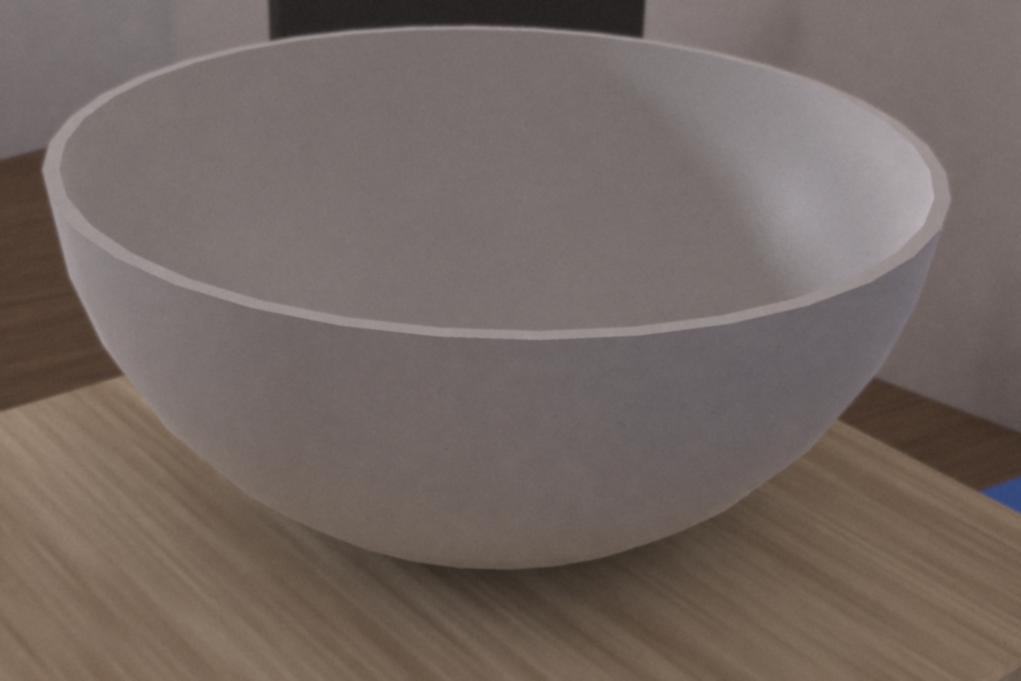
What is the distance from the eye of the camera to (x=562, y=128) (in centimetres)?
39.2

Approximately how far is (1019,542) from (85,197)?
0.655 feet

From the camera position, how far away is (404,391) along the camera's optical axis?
0.795 feet

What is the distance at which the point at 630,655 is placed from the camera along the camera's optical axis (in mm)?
287

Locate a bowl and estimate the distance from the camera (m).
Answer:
[501,238], 0.392 m

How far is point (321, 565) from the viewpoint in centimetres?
30.9

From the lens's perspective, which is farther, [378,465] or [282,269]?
[282,269]

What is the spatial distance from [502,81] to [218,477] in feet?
0.40

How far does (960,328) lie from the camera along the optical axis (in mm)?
2647

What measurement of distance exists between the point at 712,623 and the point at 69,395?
0.16 m

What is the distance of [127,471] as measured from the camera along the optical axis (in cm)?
33.8

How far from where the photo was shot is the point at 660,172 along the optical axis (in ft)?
1.26

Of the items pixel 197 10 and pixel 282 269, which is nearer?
pixel 282 269

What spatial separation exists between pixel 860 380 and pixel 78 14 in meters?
3.61

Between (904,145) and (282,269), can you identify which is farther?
(282,269)

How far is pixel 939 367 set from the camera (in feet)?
8.85

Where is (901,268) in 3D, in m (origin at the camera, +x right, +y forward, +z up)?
(0.065, 0.267, 0.012)

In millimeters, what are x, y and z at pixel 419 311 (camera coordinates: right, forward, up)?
(-22, 384, 7)
